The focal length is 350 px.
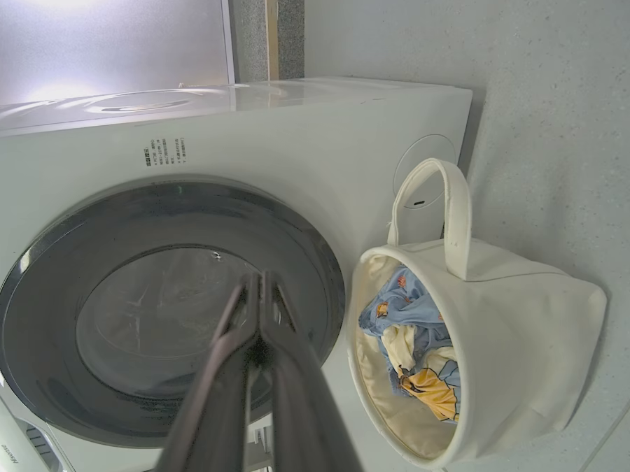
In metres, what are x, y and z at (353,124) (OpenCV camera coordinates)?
(0.048, -0.143, 0.457)

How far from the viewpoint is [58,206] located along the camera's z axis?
36.2cm

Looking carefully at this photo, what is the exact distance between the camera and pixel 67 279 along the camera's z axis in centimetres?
38.7

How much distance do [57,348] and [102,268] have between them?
0.15 meters

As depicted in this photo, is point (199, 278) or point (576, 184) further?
point (199, 278)

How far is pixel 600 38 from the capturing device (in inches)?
15.89

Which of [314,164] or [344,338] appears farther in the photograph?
[344,338]

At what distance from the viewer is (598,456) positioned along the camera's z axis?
1.509ft

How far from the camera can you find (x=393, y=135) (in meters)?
0.49

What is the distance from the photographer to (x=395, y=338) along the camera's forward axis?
0.49 meters

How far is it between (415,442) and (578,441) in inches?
7.95

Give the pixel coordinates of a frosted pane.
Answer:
(25,45)

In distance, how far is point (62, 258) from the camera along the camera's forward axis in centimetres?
36.0

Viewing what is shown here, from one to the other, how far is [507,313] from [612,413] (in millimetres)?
196

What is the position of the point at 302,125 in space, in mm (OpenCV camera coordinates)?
(-16, -137, 430)

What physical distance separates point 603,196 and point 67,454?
89.9cm

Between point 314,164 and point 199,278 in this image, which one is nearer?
point 314,164

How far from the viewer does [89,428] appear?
48.0 cm
